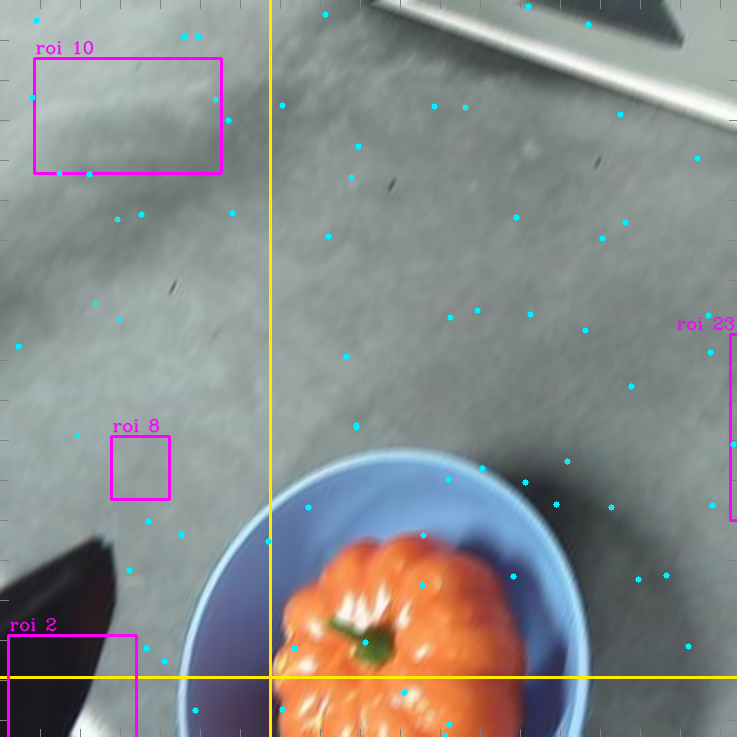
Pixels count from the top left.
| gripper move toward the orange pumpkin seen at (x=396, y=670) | 0.011 metres left, 0.116 metres down and 0.115 metres forward. |
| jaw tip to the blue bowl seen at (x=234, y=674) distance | 0.216 metres. |
